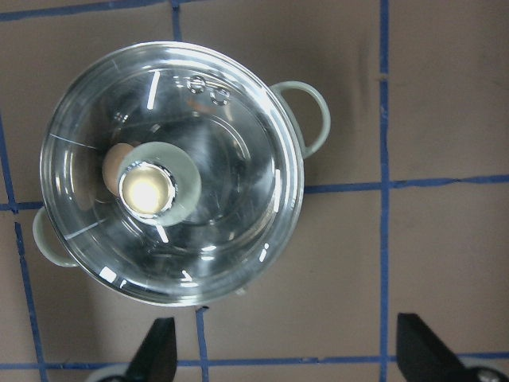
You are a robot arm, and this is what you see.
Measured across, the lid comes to 241 millimetres.
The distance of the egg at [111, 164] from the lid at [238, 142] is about 135 millimetres.
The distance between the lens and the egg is 387 millimetres.
